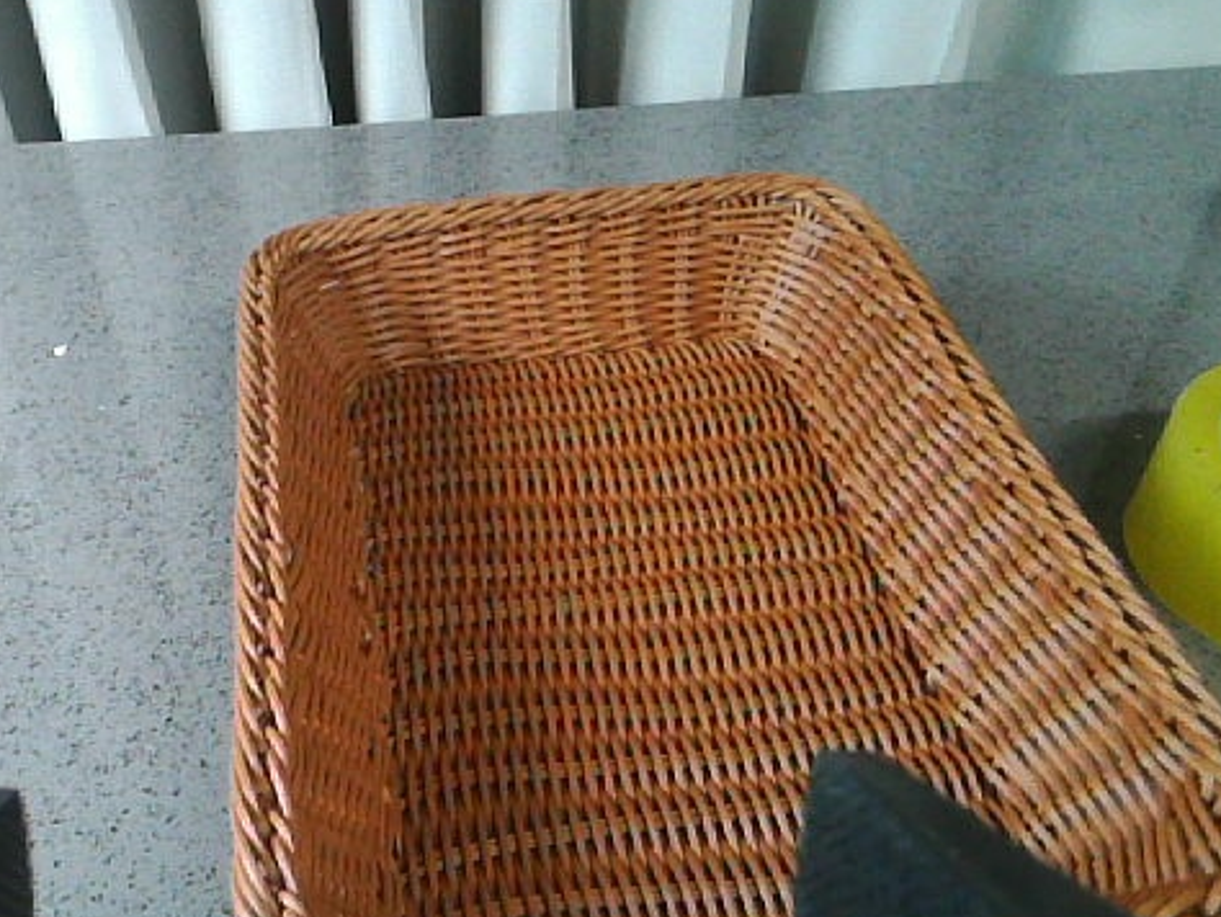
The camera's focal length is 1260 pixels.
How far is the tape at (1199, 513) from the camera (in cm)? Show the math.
Real size ≈ 8.6 cm
Edge pixels: (1196, 379), (1196, 627)
Apparent size = 627 − 379 = 248 px
Depth = focal length × real size ÷ apparent size = 1260 × 8.6 ÷ 248 = 43.7 cm
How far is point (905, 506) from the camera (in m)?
0.418
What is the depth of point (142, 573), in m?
0.451
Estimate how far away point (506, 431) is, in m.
0.481
